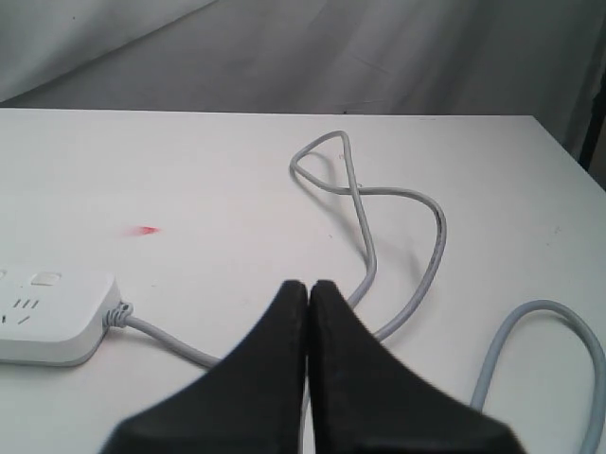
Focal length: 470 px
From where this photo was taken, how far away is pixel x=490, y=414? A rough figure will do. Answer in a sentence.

Pixel x=490, y=414 has a depth from the camera of 0.29 metres.

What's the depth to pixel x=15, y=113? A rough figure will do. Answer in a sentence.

Measured from the camera, pixel x=15, y=113 is 0.66 metres away.

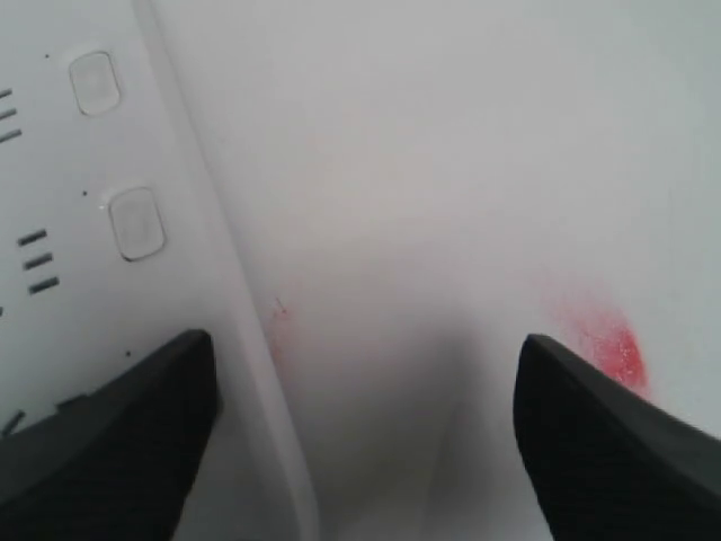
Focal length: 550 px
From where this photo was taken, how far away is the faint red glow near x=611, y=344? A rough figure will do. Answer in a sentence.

The faint red glow near x=611, y=344 has a depth from the camera of 0.14 metres.

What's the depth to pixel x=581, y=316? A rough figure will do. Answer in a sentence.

Measured from the camera, pixel x=581, y=316 is 0.15 metres away.

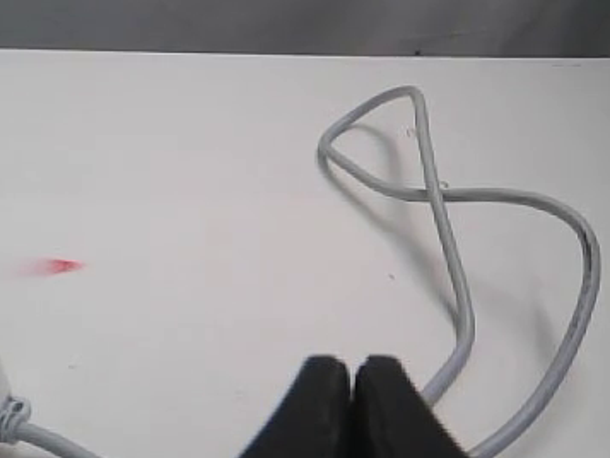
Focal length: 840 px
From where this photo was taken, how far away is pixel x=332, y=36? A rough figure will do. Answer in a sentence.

Pixel x=332, y=36 has a depth from the camera of 0.96 metres.

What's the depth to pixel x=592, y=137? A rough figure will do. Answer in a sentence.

Measured from the camera, pixel x=592, y=137 is 0.55 metres away.

